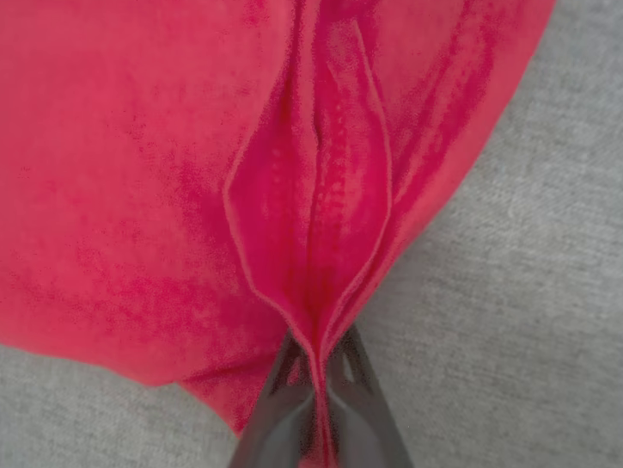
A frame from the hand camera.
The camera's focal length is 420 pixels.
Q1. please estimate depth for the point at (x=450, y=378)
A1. 95 millimeters.

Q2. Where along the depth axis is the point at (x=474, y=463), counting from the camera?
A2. 94 millimeters.

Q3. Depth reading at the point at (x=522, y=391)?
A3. 93 millimeters.

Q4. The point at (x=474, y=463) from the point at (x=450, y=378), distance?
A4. 20 millimeters.

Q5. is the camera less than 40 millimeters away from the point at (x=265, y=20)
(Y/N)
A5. N.

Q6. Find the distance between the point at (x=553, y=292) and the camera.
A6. 92 millimeters.

